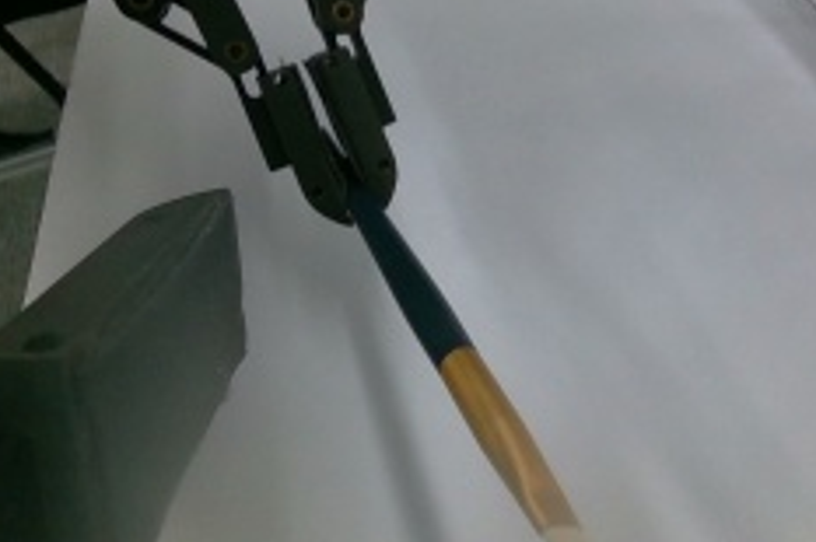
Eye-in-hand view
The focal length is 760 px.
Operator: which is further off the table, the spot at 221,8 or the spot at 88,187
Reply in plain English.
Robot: The spot at 221,8 is higher.
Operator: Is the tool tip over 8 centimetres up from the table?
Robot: Yep.
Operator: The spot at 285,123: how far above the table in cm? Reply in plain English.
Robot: Its height is 8.1 centimetres.
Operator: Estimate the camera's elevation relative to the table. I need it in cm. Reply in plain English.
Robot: It's 19.5 centimetres up.
